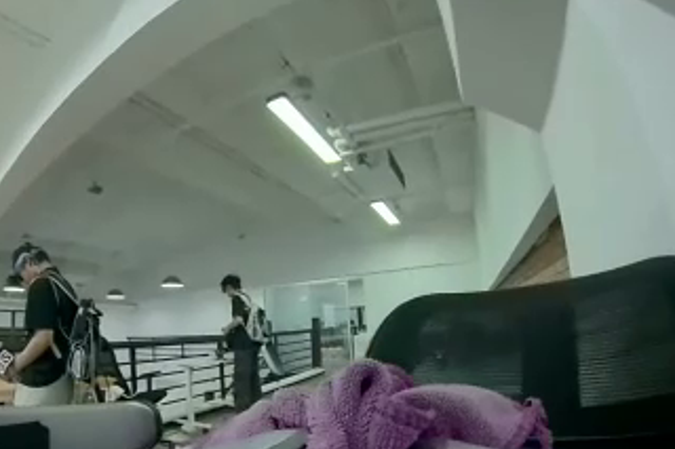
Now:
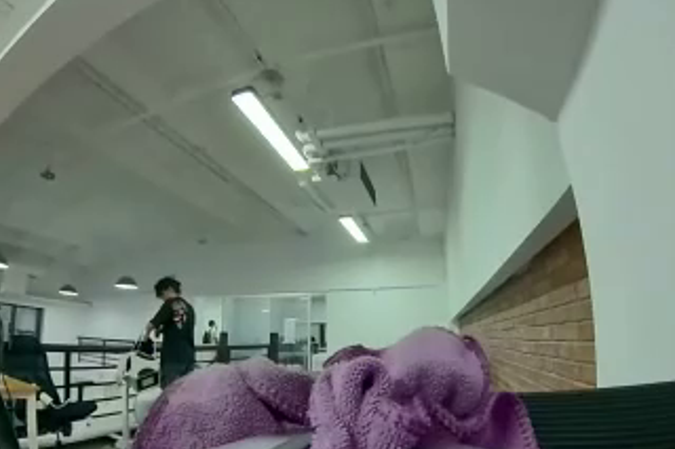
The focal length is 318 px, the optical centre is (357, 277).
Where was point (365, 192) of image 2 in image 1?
[395, 177]
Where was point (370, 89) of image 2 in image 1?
[391, 82]
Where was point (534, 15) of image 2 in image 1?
[515, 68]
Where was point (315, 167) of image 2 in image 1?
[346, 159]
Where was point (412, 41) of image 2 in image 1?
[427, 36]
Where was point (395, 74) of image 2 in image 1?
[414, 67]
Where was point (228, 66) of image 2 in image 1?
[261, 75]
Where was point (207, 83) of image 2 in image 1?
[242, 92]
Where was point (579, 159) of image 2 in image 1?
[557, 168]
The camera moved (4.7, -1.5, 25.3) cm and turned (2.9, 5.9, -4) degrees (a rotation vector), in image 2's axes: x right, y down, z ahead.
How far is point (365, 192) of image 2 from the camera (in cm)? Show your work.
Match in image 1: (395, 177)
Lens distortion: small
With the camera's turn undone = (395, 177) rotated by (-2.9, -5.9, 4) degrees = (368, 197)
Parallax in y = 197 - 192 = 5 px, too small to triangulate
Depth by eye ≈ 378.2 cm
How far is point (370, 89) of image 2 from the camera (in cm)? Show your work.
Match in image 1: (391, 82)
Lens distortion: too large to triangulate
Depth by eye ≈ 252.8 cm
